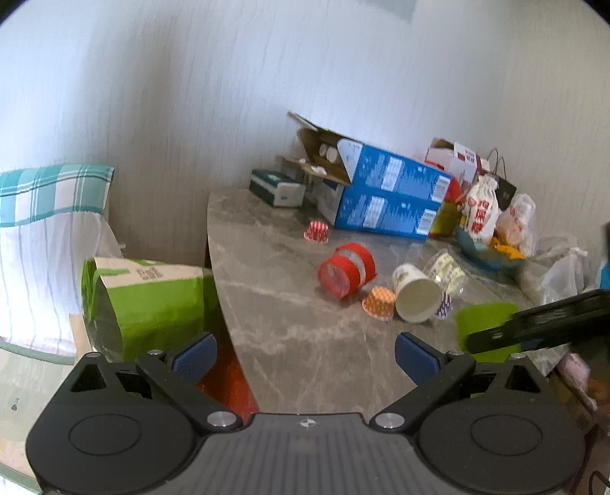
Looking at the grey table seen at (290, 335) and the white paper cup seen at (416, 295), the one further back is the white paper cup.
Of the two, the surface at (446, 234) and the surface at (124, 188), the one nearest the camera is the surface at (124, 188).
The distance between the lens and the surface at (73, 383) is 61 mm.
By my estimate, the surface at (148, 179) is 662 mm from the camera.
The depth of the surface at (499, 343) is 167 mm.
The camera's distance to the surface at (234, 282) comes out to 381 mm.
